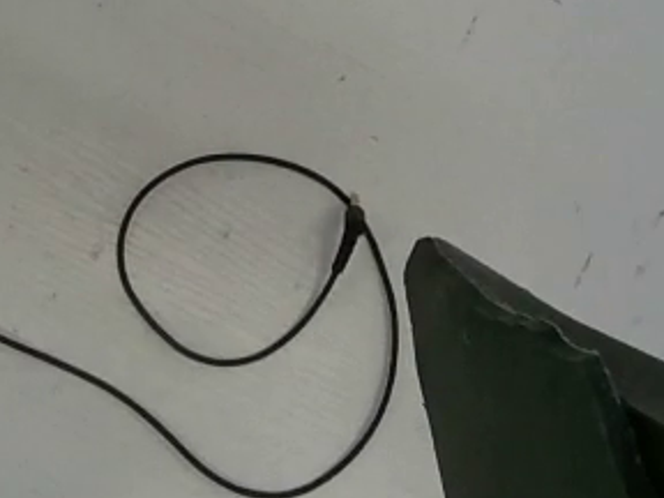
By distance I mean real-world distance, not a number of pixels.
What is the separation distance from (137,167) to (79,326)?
61 millimetres

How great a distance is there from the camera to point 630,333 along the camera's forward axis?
1.224ft

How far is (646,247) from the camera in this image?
1.242 ft

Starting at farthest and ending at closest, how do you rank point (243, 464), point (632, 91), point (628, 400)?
point (632, 91)
point (243, 464)
point (628, 400)

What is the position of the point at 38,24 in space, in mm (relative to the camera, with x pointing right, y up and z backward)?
(-109, 83, -319)

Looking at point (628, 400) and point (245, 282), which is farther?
point (245, 282)

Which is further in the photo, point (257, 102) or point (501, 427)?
point (257, 102)

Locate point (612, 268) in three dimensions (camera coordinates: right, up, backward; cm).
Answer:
(10.8, -0.7, -37.4)

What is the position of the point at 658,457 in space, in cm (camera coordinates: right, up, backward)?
(2.5, -1.6, -7.7)

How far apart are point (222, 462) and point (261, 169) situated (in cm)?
10.6

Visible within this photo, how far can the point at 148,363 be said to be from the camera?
320 mm

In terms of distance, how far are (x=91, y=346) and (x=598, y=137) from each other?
0.216m

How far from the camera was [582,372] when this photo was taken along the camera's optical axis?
0.313ft

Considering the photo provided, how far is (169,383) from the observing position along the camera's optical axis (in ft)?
1.055

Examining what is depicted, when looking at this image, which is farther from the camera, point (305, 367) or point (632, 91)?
point (632, 91)

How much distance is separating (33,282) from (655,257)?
24.2 cm

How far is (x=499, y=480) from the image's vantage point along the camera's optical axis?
114 millimetres

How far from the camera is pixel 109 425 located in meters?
0.315

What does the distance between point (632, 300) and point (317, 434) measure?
13.7cm

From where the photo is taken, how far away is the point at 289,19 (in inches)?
13.63

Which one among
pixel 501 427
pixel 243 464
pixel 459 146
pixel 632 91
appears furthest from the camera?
pixel 632 91

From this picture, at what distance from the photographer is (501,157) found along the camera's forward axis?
365 millimetres

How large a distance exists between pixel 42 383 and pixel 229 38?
14.5 cm
